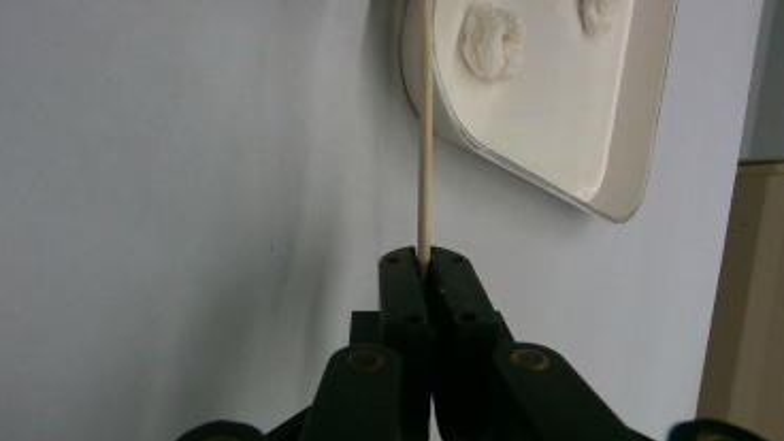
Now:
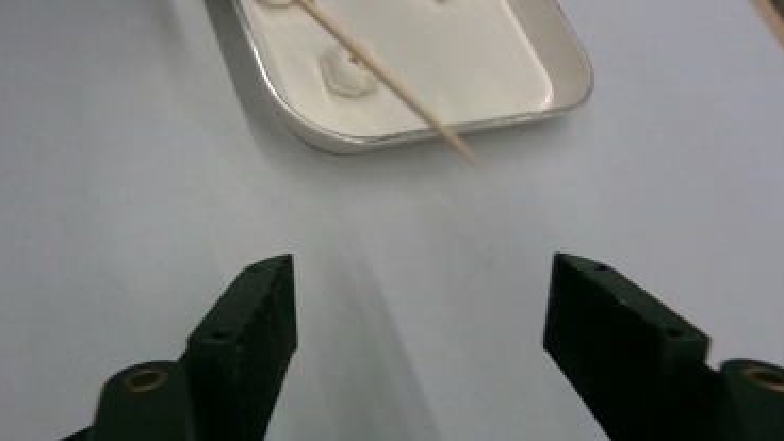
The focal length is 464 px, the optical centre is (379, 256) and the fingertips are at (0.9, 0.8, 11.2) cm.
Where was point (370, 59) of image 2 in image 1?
[514, 50]
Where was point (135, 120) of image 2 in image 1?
out of view
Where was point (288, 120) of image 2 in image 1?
[426, 78]
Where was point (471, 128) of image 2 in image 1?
[549, 191]
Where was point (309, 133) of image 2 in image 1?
[437, 105]
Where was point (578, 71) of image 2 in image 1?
[632, 189]
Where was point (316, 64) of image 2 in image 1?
[462, 12]
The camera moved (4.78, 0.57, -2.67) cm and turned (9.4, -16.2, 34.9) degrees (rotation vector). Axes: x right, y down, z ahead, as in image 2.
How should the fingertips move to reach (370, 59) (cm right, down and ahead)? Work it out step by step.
Same point in image 1: (514, 50)
Lens distortion: small
Corrected for the turn = (514, 50) rotated by (-9.4, 16.2, -34.9) degrees = (518, 40)
Shift in x = 518 - 370 = 148 px
Pixels from centre = 518 - 379 = 139 px
Depth = (focal length × move right - pixels from centre × move ahead) / shift = (464 × 4.78 - 139 × (-2.67)) / 148 = (2217.92 - (-371.13)) / 148 = 2589.05 / 148 = 17.5 cm
Right of the camera = (x - centre x) × depth / focal length = (370 - 379) × 17.5 / 464 = -0.3 cm
Down from the camera = (y - centre y) × depth / focal length = (59 - 256) × 17.5 / 464 = -7.4 cm
Offset = (right, down, depth) - fingertips = (-0.3, -7.4, 17.5) - (0.9, 0.8, 11.2) = (-1.2, -8.2, 6.3) cm
Between the fingers? no
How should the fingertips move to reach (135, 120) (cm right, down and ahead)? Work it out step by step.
Same point in image 1: out of view, so can't triangulate
Depth ≈ 14.5 cm
Right of the camera = (x - centre x) × depth / focal length = (135 - 379) × 14.5 / 464 = -7.6 cm
Down from the camera = (y - centre y) × depth / focal length = (120 - 256) × 14.5 / 464 = -4.2 cm
Offset = (right, down, depth) - fingertips = (-7.6, -4.2, 14.5) - (0.9, 0.8, 11.2) = (-8.5, -5.0, 3.3) cm
Between the fingers? no
